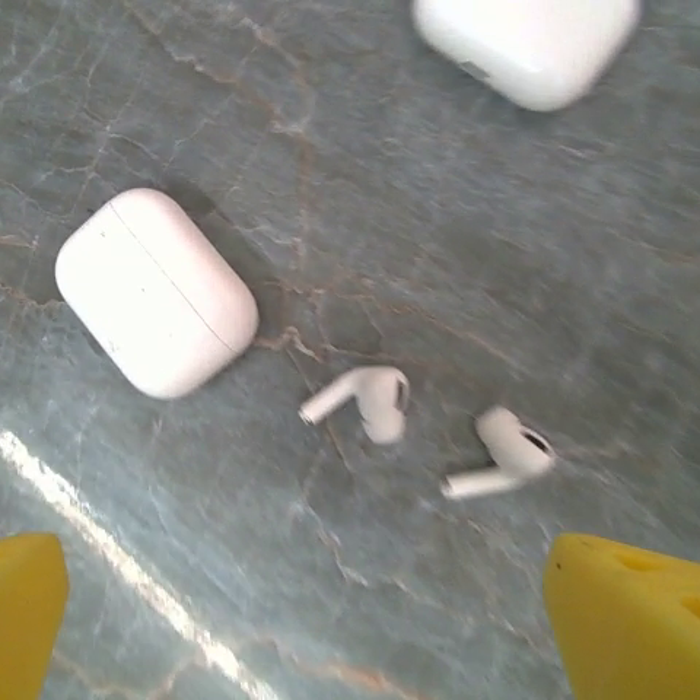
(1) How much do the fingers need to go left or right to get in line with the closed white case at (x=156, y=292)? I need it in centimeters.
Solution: Left: 4.2 centimeters.
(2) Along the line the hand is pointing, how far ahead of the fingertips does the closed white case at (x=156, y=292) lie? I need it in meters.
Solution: 0.085 meters.
